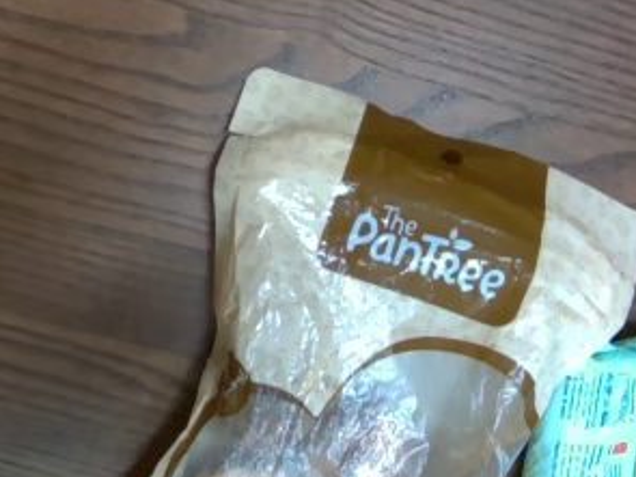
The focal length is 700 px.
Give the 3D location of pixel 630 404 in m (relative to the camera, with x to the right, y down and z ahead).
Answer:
(0.111, 0.060, 0.267)

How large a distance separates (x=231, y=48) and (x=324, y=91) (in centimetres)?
3.7

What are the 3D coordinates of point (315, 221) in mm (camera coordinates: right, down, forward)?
(-2, -6, 239)

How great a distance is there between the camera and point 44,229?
0.810ft

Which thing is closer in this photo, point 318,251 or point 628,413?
point 318,251

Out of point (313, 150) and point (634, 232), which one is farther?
point (634, 232)

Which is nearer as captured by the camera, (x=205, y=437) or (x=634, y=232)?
(x=205, y=437)

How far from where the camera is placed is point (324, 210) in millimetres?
240

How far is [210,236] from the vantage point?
260 millimetres

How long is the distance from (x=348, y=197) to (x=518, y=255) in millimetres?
59

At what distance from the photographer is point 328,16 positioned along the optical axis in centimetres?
26.3

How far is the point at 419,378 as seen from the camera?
242mm

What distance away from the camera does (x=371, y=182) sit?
24.2 centimetres

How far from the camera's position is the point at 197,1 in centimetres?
25.3

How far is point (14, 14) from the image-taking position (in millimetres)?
240

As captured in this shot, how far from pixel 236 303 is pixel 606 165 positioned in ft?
0.506

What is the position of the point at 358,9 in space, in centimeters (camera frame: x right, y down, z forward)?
(1.3, -8.2, 26.6)

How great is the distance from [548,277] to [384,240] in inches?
2.17

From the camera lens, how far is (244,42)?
258 mm

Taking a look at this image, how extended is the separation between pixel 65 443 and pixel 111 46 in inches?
5.86

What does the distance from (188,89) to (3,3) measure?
0.071 meters
